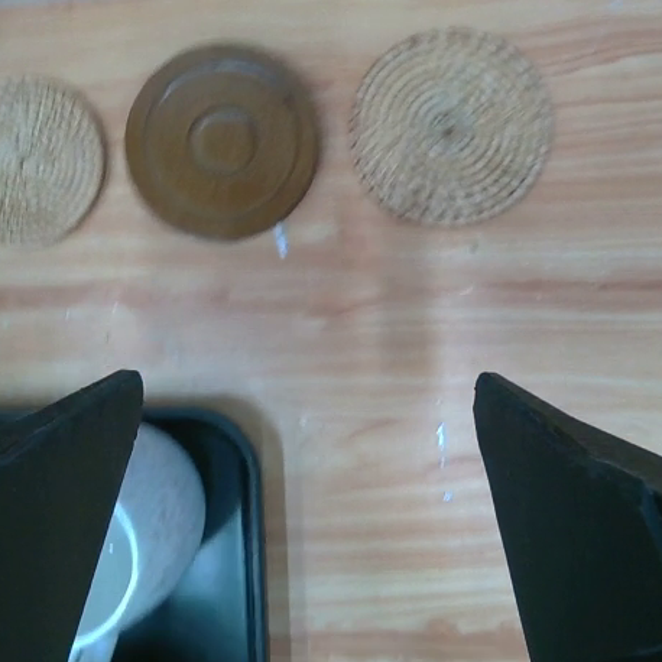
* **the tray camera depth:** 31.3 cm.
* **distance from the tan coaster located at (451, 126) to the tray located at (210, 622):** 30.4 cm.
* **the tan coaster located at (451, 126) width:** 10.6 cm.
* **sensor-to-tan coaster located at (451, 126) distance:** 30.1 cm.
